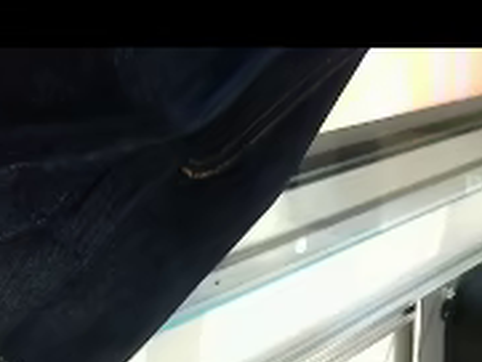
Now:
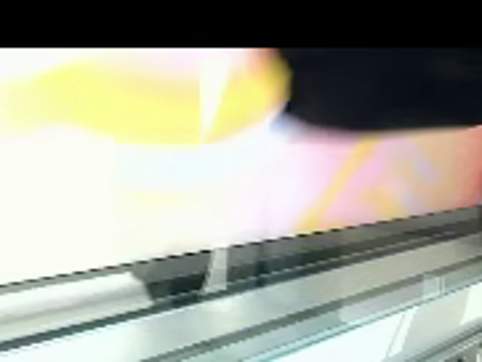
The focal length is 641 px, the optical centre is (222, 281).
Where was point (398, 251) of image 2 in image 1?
[433, 143]
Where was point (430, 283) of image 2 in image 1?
[469, 176]
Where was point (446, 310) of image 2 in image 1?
out of view
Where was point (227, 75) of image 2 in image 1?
out of view
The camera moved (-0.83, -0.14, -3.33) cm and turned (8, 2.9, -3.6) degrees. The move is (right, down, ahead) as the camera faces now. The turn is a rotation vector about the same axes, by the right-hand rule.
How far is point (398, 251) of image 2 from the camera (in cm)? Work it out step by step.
Same point in image 1: (433, 143)
Lens distortion: small
With the camera's turn undone = (433, 143) rotated by (-8, -2.9, 3.6) degrees = (399, 248)
Shift in y = 248 − 251 = -3 px, too small to triangulate
Depth by eye ≈ 51.8 cm
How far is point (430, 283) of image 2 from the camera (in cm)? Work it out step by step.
Same point in image 1: (469, 176)
Lens distortion: small
With the camera's turn undone = (469, 176) rotated by (-8, -2.9, 3.6) degrees = (433, 282)
Shift in x = 433 − 430 = 3 px, too small to triangulate
Depth by eye ≈ 56.9 cm
